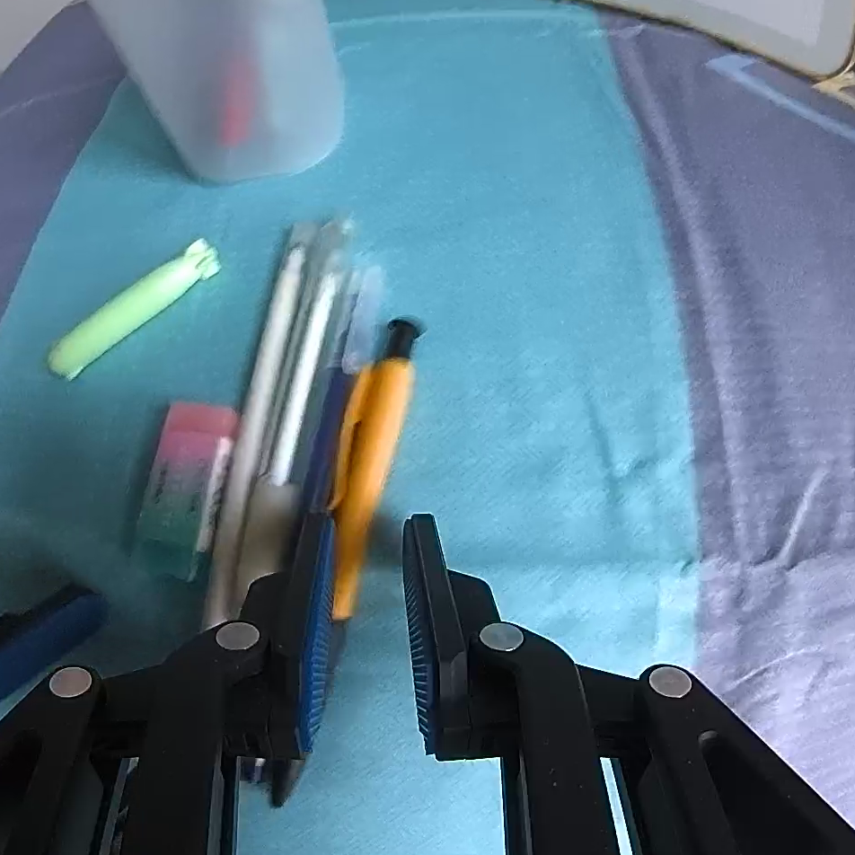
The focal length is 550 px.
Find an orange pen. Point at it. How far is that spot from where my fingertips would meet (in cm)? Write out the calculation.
Where the fingertips would meet: pixel (377, 540), depth ≈ 12.9 cm
Orange pen: pixel (379, 401), depth ≈ 13.9 cm
Ahead = object depth - fingertip depth = 13.9 - 12.9 = 1.0 cm
Right of the fingertips ≈ 0.0 cm
Down from the fingertips ≈ -3.3 cm
Straight-line distance = sqrt(ahead^2 + right^2 + down^2) = sqrt(1.0^2 + 0.0^2 + (-3.3)^2) = 3.4 cm
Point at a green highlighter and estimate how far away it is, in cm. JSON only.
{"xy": [150, 295], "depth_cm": 16.9}
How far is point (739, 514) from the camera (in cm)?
11.7
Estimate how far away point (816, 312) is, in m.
0.13
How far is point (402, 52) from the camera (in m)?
0.21
